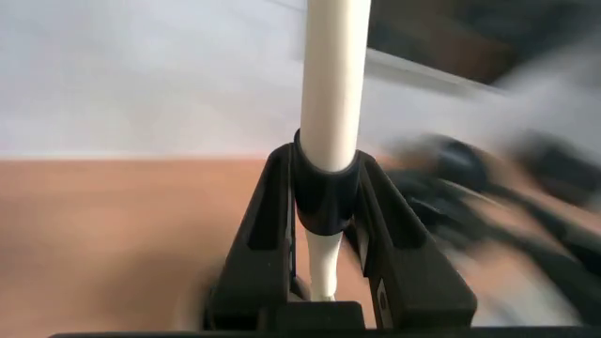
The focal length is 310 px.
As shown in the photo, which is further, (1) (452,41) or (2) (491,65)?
(2) (491,65)

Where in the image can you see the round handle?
(333,84)

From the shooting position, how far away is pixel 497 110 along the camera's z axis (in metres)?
1.290

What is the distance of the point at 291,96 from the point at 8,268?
0.657 metres

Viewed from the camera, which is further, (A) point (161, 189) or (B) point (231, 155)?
(B) point (231, 155)

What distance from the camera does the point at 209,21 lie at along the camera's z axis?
0.590 meters

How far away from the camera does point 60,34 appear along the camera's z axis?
49.7cm

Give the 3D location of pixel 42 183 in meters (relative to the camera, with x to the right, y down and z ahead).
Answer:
(-0.464, 0.018, 0.545)

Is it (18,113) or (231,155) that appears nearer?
(18,113)

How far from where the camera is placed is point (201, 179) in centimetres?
73.2

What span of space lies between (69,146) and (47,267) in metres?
0.289

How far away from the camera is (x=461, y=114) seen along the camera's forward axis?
1.191 metres

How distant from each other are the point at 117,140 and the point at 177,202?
0.679 ft

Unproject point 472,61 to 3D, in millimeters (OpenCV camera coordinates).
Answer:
(557, -361, 973)

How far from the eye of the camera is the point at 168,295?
0.493 m

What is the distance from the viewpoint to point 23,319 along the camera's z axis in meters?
0.392

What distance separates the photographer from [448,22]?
0.790 meters

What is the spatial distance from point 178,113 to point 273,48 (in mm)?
264
